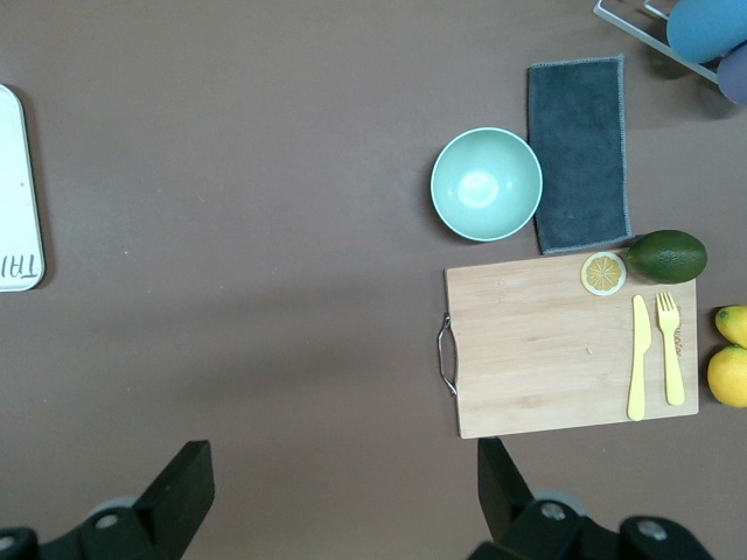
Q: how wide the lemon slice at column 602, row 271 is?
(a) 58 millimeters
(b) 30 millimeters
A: a
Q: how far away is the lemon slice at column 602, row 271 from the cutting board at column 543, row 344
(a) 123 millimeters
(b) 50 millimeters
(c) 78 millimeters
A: a
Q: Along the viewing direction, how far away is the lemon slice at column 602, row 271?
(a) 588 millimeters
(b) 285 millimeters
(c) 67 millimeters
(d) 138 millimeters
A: a
